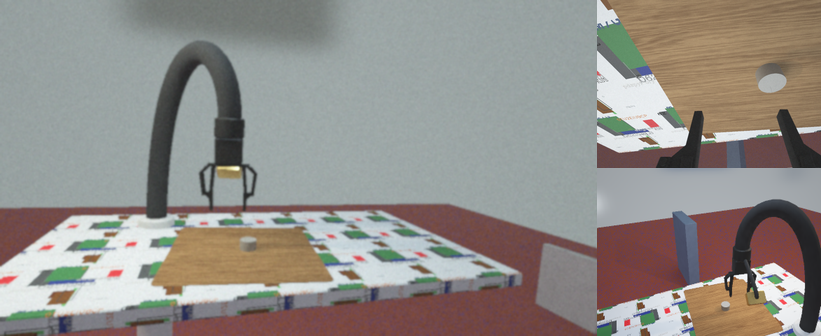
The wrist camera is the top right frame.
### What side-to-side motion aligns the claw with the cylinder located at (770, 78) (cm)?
4 right

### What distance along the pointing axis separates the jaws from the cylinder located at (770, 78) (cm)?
6

